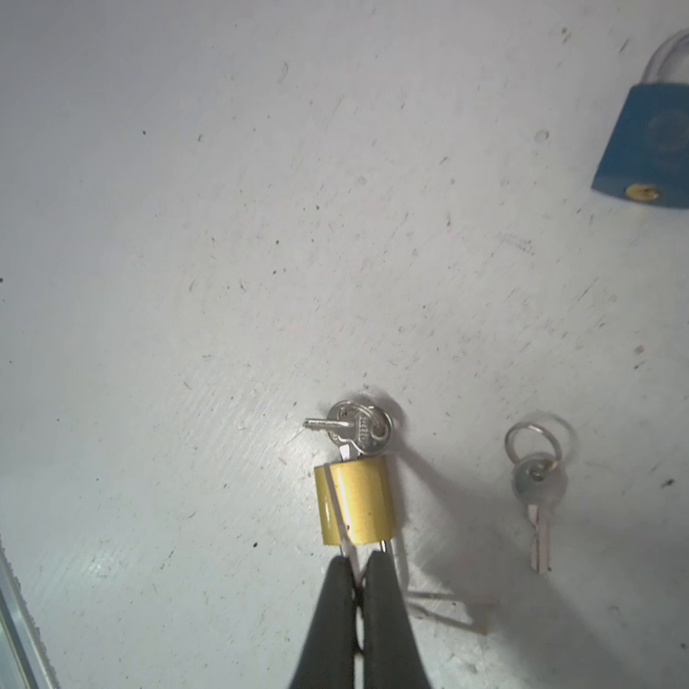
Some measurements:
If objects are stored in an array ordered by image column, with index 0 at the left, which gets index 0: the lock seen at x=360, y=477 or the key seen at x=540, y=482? the lock
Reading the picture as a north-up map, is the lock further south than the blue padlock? yes
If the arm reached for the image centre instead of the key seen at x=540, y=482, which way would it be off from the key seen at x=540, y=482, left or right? left
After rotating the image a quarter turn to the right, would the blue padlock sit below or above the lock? below
